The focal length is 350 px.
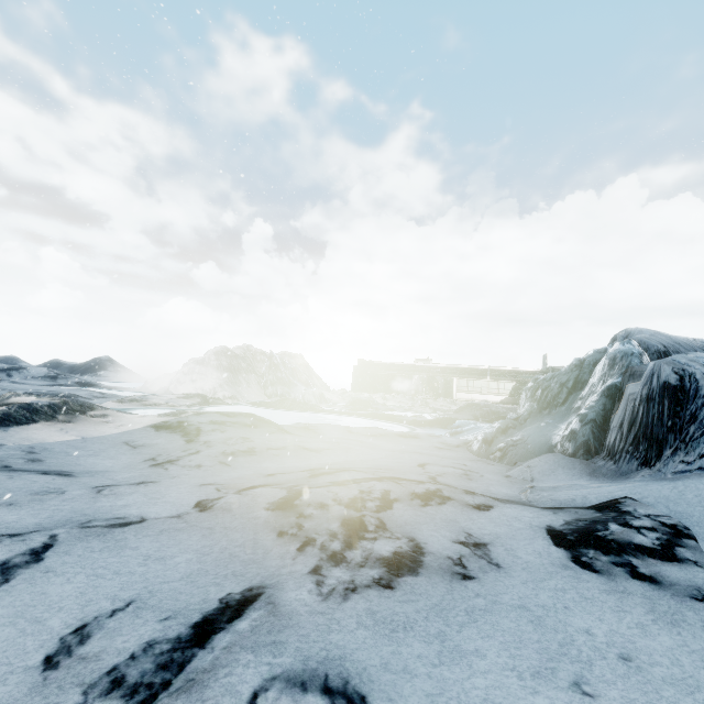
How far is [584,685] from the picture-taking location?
102 inches

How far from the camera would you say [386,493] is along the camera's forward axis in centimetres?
567

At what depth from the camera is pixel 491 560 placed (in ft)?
13.8

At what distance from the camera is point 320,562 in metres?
3.87

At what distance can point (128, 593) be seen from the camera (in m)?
3.37

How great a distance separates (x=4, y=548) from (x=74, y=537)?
607 millimetres

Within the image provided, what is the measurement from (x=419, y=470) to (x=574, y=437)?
14.8ft

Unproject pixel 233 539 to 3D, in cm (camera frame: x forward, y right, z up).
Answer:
(451, -152, -240)

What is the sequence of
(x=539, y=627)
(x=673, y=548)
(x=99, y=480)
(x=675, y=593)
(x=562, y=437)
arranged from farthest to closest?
1. (x=562, y=437)
2. (x=99, y=480)
3. (x=673, y=548)
4. (x=675, y=593)
5. (x=539, y=627)

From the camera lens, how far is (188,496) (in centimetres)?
589

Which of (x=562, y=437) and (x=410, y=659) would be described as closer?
(x=410, y=659)

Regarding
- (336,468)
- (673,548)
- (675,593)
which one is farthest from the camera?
(336,468)

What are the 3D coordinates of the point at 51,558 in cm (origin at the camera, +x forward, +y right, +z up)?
(380, -325, -223)

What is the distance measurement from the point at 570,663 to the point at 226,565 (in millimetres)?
3315

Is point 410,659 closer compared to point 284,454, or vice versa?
point 410,659

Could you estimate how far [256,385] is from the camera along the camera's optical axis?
37.0m

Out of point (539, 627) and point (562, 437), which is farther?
point (562, 437)

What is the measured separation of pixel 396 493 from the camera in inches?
225

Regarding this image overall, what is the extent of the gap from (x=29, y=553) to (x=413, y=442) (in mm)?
12125

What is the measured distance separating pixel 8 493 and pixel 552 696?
7.34 m

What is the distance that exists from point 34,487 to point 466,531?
688cm

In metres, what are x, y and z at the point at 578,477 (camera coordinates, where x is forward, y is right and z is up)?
(8.45, 5.42, -3.02)

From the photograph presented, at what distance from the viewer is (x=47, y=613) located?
3.06 m
